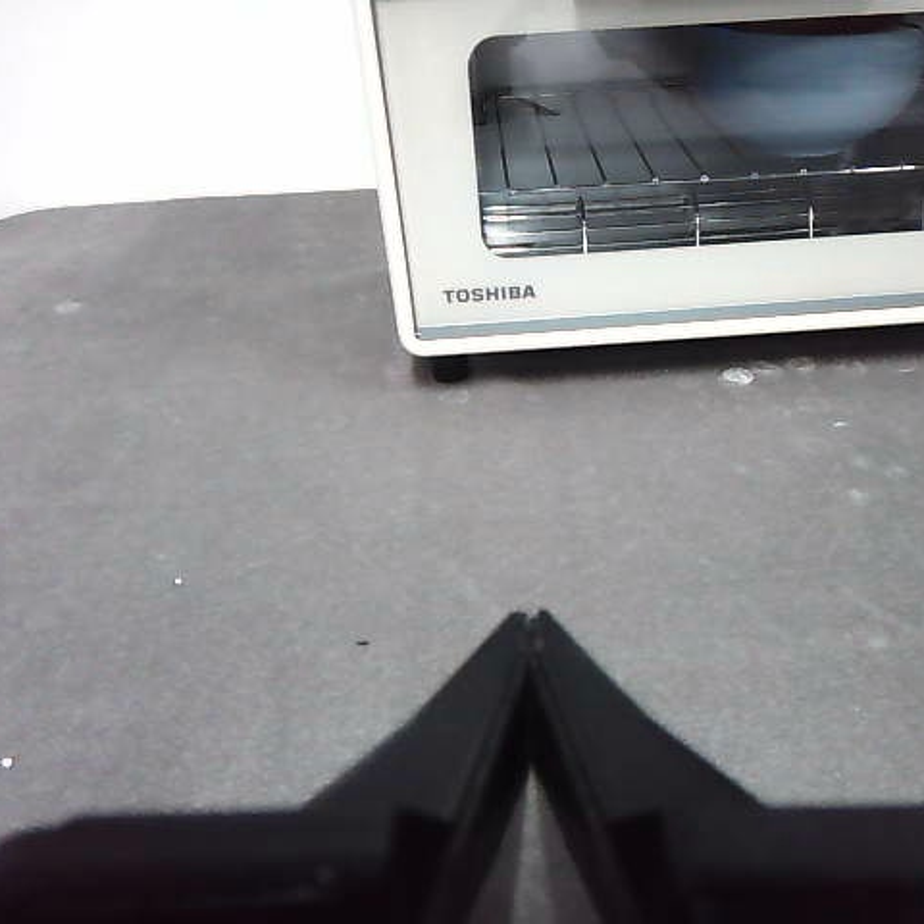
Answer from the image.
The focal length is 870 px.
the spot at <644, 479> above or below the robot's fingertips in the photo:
above
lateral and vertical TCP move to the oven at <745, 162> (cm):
right by 9, then up by 6
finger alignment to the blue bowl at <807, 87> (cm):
right by 11, then up by 9
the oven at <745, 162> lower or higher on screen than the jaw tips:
higher
